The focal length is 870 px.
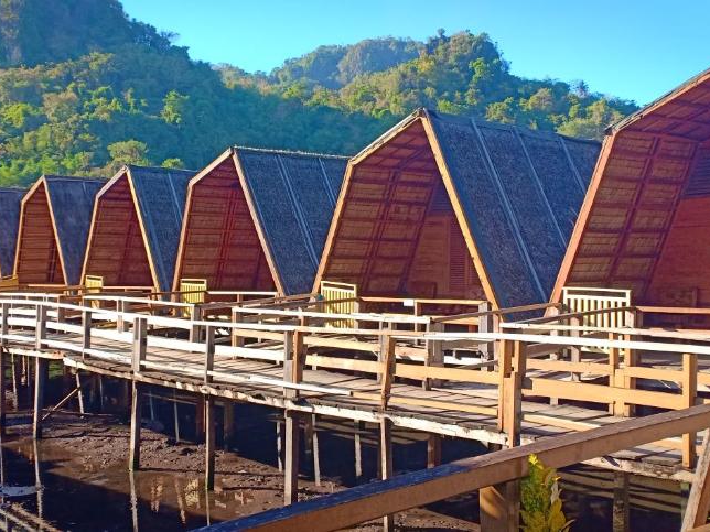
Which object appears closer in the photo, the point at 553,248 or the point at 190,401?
the point at 553,248

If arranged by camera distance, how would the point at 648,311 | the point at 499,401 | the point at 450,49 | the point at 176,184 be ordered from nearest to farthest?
the point at 499,401 < the point at 648,311 < the point at 176,184 < the point at 450,49

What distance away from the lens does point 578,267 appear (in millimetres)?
14201

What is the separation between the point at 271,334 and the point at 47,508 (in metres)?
4.86

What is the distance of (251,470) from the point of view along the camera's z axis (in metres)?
14.4

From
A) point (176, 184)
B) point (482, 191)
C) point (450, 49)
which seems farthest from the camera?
point (450, 49)

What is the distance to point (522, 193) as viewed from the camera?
16109mm

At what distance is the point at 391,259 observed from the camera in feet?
60.0

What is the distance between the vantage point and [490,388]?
38.5 feet

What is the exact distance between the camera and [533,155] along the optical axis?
17.5 metres

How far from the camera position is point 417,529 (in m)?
11.4

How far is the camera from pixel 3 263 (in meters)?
29.4

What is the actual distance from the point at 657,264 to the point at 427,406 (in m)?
7.22

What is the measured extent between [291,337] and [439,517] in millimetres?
3207

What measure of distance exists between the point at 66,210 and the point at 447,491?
2480 cm

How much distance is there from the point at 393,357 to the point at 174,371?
16.7ft

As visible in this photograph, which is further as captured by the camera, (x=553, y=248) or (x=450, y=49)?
(x=450, y=49)

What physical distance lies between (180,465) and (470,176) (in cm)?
702

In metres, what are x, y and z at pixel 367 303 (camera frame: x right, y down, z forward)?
(0.25, 0.76, 17.77)

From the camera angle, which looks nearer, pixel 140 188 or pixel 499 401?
pixel 499 401

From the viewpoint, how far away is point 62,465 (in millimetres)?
14923

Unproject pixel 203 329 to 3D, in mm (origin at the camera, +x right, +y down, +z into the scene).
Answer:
(-3047, 1286, 17292)

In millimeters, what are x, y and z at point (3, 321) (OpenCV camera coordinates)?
(-7481, 1177, 18006)
